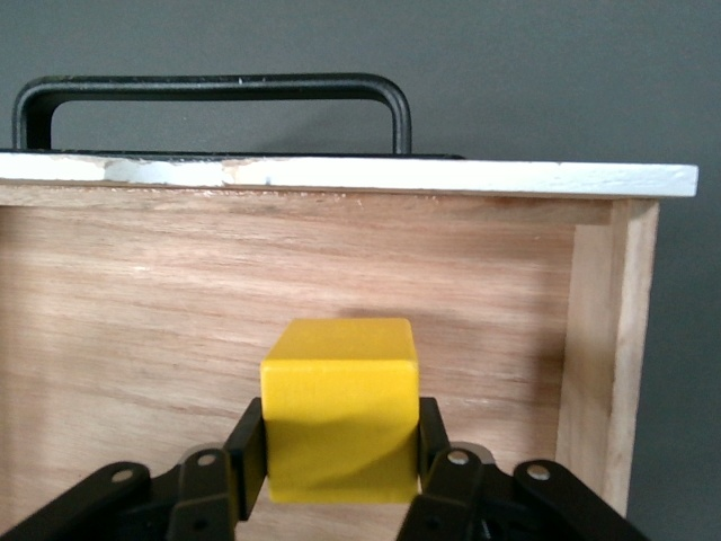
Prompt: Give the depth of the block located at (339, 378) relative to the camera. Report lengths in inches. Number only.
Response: 5.2

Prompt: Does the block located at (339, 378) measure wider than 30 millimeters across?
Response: yes

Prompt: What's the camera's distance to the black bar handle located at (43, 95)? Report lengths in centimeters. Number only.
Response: 17.9

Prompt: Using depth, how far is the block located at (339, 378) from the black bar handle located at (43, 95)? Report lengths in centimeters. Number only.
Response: 17.0

